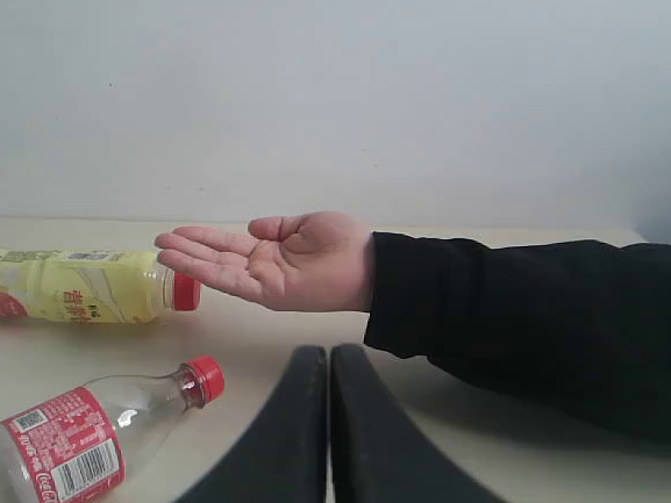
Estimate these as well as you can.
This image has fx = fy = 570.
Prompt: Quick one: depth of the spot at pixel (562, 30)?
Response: 605mm

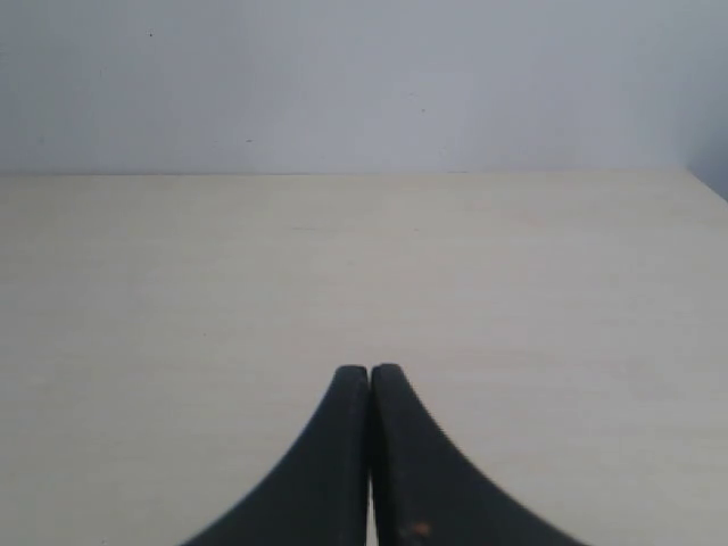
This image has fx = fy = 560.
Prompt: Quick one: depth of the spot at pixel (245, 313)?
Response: 468mm

